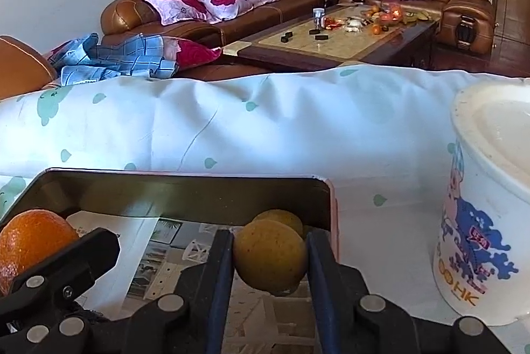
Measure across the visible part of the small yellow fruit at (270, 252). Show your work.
True span ~ 2.6 cm
Opposite edges: (270, 219), (270, 293)
Span in the image = 293 - 219 = 74 px
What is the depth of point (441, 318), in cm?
13.9
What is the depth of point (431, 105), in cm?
20.7
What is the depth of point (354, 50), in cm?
137.3
